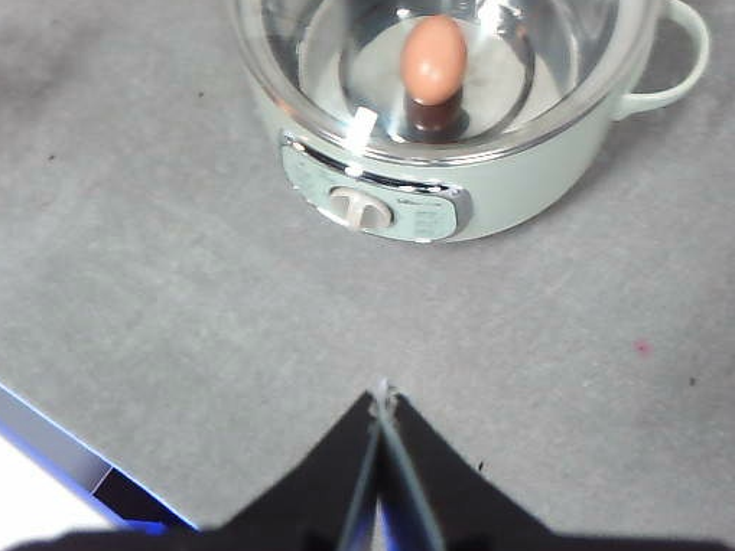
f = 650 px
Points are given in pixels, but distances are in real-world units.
Point (355, 394) lies at a distance from point (627, 10) of about 28.3 cm.
Point (519, 227) lies at a distance from point (295, 368) of about 18.6 cm.
Point (237, 26) lies at a distance from point (186, 356) of about 22.0 cm.
The depth of point (237, 26) is 37.3 cm.
Of point (295, 368) and point (627, 10), the one sitting further away is point (295, 368).
The distance from the camera to point (355, 394) is 43.7 cm.
The photo places point (186, 356) at a depth of 45.5 cm.
